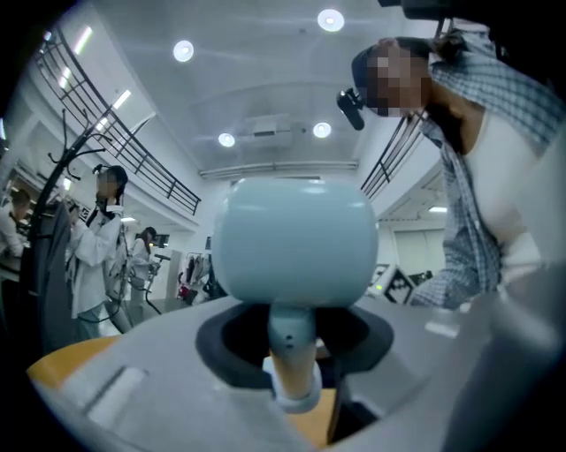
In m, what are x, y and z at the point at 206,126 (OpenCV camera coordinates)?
(-2.443, -2.950, 3.083)

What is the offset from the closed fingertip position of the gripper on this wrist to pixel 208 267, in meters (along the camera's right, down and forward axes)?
(-2.158, 1.094, 3.077)

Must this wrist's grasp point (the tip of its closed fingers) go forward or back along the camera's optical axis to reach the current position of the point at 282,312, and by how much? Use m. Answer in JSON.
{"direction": "back", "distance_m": 0.036}

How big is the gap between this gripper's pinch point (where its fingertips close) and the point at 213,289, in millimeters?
3759

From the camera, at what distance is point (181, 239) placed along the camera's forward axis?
12.462 ft

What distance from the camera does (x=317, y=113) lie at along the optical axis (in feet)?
9.69

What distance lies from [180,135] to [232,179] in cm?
230.8

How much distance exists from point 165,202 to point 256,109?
11.211 ft

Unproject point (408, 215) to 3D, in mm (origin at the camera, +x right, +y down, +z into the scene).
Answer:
(3574, -264, 3169)

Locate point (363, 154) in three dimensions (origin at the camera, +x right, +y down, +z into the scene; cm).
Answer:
(237.9, -219.9, 357.0)

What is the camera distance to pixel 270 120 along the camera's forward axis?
315.7cm

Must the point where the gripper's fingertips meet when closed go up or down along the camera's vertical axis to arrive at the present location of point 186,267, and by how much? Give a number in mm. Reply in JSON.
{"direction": "down", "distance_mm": 1186}

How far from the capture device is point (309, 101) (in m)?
2.70

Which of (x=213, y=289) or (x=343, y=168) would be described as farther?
(x=343, y=168)

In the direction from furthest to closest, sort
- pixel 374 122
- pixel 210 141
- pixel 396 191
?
pixel 210 141 → pixel 374 122 → pixel 396 191

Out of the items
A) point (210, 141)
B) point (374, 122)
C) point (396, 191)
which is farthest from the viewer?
point (210, 141)

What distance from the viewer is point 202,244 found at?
3.70 metres

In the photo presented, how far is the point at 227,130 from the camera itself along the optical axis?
3.33 meters

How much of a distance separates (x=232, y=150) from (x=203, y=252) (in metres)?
3.45

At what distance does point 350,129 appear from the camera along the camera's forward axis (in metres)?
3.23

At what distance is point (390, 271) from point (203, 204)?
5211 mm

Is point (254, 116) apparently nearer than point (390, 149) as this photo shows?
No

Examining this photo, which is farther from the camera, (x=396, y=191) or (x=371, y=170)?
(x=371, y=170)

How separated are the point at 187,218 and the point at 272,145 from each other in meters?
3.55

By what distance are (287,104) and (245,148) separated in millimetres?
1950

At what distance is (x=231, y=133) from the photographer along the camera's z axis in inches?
135.85

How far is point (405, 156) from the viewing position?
181.1 centimetres
